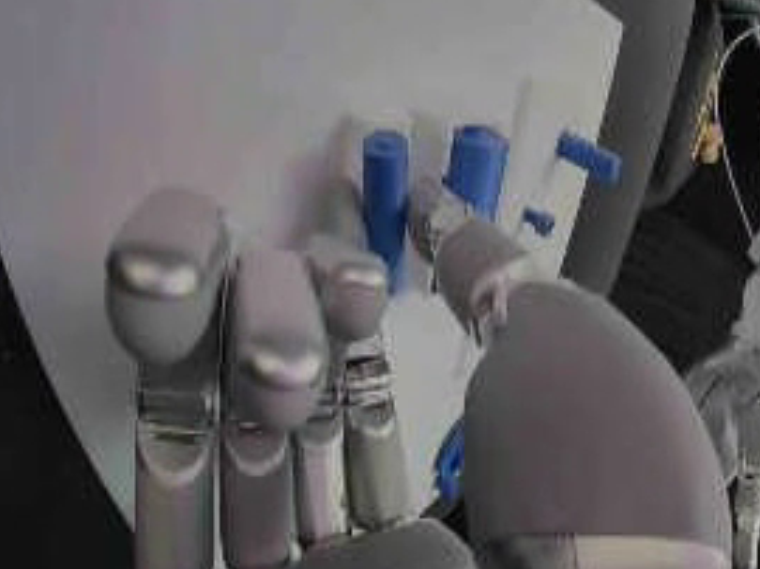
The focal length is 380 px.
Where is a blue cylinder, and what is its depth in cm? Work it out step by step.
Position in the image: (477, 159)
Edge pixels: (447, 163), (502, 175)
Apparent span = √((502 − 447)² + (175 − 163)²) = 56 px
Actual span ≈ 2.1 cm
Distance = focal length × actual span / apparent span = 380 × 2.1 / 56 = 14.2 cm
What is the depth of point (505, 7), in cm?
15.2
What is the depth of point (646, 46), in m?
0.32
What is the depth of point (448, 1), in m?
0.13
